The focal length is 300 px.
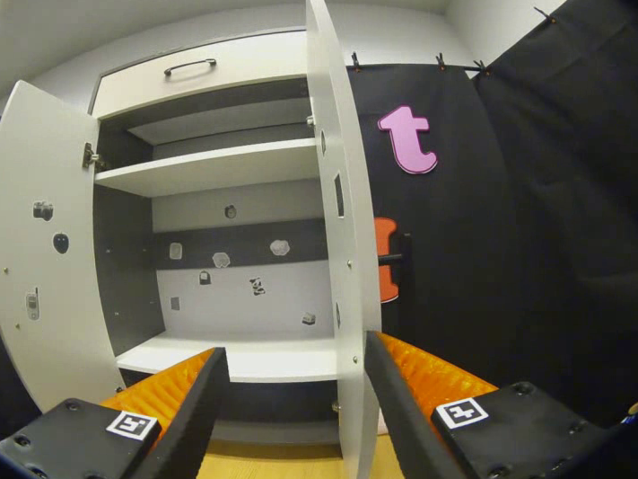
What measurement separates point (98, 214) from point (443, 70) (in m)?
0.56

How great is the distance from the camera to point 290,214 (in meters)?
0.33

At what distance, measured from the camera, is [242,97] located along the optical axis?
0.22 metres

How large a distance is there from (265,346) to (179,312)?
0.13 meters

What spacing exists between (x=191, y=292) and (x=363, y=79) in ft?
1.46

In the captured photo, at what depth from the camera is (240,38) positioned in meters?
0.20

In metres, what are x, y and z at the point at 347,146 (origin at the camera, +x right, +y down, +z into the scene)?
(0.010, -0.035, 0.090)

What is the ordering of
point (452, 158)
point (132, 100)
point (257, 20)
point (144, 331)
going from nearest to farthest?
point (132, 100), point (144, 331), point (452, 158), point (257, 20)

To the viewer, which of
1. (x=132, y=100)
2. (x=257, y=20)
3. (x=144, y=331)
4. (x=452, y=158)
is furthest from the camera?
(x=257, y=20)

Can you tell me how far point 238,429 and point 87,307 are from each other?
257 millimetres

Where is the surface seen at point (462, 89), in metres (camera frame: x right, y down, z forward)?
(0.252, -0.278, 0.378)

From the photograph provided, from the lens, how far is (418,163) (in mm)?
388

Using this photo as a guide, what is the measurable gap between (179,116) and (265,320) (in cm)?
28.0

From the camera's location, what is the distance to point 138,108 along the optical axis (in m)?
0.20

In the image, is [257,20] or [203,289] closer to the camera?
[203,289]

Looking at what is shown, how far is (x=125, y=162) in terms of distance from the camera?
0.25 m

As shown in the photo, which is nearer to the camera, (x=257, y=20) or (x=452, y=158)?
(x=452, y=158)

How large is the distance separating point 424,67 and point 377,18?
0.54 meters

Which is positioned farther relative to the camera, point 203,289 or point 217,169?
point 203,289

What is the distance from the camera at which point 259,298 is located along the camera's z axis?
0.33 meters

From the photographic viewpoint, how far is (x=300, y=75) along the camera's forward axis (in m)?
0.20

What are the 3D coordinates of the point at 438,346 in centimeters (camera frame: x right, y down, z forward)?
(18.6, 18.6, 38.6)

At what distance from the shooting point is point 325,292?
0.33m
